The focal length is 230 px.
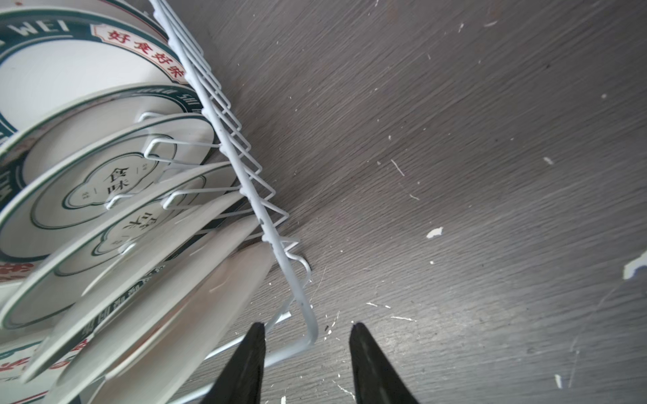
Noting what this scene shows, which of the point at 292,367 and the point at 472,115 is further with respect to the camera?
the point at 292,367

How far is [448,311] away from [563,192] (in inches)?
4.14

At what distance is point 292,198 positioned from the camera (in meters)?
0.23

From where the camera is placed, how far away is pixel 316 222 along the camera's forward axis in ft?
0.72

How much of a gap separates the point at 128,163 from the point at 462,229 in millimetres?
265

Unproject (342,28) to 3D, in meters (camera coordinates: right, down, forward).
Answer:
(0.027, -0.146, 0.201)

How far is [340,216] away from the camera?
8.19 inches

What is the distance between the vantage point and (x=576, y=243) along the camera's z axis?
5.60 inches

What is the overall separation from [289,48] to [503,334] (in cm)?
28.6

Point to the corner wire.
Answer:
(314, 325)

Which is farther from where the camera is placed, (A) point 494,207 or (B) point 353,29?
(B) point 353,29

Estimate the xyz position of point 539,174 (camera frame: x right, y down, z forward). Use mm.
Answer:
(150, -18, 149)

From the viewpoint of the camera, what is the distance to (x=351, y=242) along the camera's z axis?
204 mm

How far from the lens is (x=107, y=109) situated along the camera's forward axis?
16.4cm

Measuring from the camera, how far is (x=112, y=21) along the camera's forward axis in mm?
157

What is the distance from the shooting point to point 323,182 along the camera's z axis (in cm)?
21.4

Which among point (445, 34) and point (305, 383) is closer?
point (445, 34)

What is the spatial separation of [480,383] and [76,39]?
36.0 centimetres
